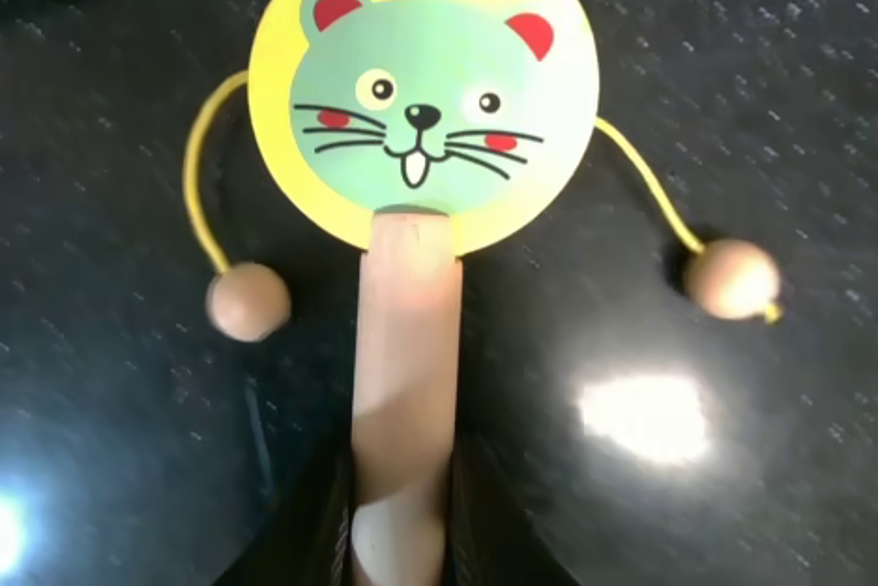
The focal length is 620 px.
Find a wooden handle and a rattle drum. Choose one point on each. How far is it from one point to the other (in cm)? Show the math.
Wooden handle: pixel (405, 379), depth ≈ 8.5 cm
Rattle drum: pixel (424, 100), depth ≈ 8.5 cm
Difference across the image ≈ 3.9 cm
Depth difference = 8.5 − 8.5 = 0.0 cm
Straight-line distance = √(difference across the image² + depth difference²) = √(3.9² + 0.0²) = 3.9 cm
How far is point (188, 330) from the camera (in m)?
0.102
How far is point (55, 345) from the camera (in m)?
0.103
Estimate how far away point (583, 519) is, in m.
0.102
